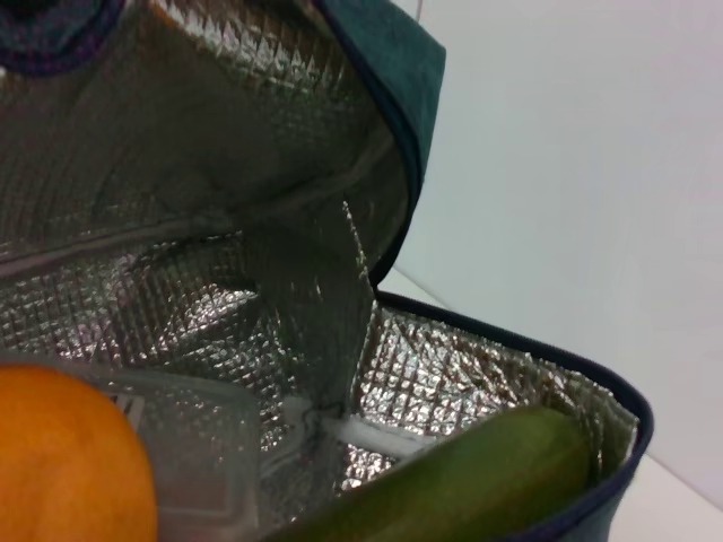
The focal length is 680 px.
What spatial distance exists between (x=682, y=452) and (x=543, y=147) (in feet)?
0.58

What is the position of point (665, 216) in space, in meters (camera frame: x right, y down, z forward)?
(0.142, -0.027, 0.331)

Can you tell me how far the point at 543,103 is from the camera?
0.37 metres

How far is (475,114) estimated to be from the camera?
1.352 ft

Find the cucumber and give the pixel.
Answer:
(475,480)

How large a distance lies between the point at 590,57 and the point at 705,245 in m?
0.11

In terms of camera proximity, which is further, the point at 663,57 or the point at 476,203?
the point at 476,203

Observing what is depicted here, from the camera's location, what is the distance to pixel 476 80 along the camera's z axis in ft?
1.33

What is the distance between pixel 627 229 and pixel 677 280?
0.04 m

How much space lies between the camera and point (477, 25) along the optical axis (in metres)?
0.40

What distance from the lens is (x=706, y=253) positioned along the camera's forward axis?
12.60 inches

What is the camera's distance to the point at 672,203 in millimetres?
326

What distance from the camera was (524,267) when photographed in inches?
16.41

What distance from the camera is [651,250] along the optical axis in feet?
1.13

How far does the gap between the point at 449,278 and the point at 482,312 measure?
0.119ft

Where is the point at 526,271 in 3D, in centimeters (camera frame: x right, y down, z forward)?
(9.6, -0.1, 41.7)
